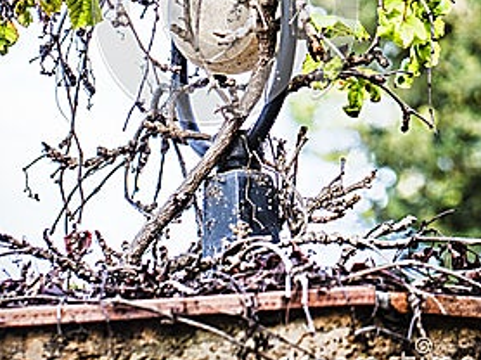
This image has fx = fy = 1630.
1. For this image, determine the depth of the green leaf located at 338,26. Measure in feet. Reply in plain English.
8.4 ft from the camera.
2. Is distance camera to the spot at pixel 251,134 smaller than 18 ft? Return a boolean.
True
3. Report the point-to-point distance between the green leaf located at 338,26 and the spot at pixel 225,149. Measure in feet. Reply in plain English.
1.0 ft
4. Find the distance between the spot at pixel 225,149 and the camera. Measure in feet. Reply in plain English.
I'd estimate 7.8 ft.
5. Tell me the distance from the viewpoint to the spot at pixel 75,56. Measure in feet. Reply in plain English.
Approximately 8.4 ft.
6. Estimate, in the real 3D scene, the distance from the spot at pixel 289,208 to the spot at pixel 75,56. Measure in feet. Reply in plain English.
Somewhere around 1.4 ft.
